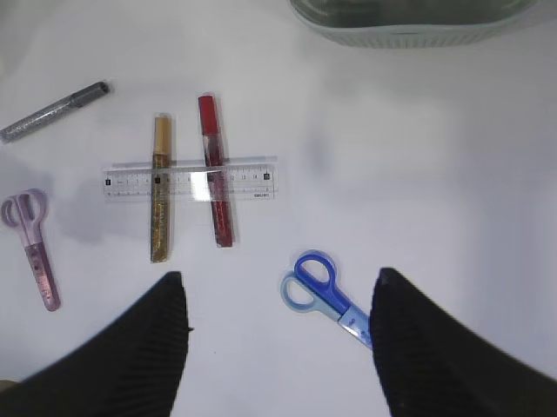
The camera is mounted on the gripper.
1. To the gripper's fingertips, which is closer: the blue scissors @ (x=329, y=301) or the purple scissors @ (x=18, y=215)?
The blue scissors.
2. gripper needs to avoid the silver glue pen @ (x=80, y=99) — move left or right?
Right.
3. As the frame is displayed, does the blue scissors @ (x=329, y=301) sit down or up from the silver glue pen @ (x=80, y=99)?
Down.
